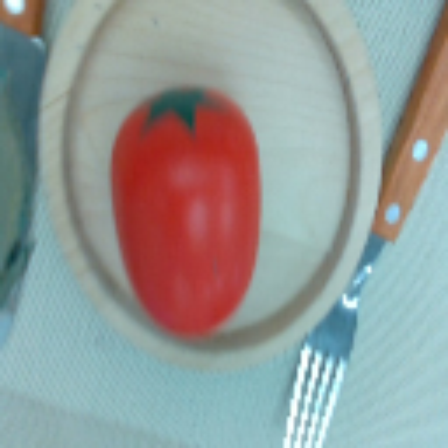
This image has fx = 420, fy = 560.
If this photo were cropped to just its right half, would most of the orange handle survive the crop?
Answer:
yes
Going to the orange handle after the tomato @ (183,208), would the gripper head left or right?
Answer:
right
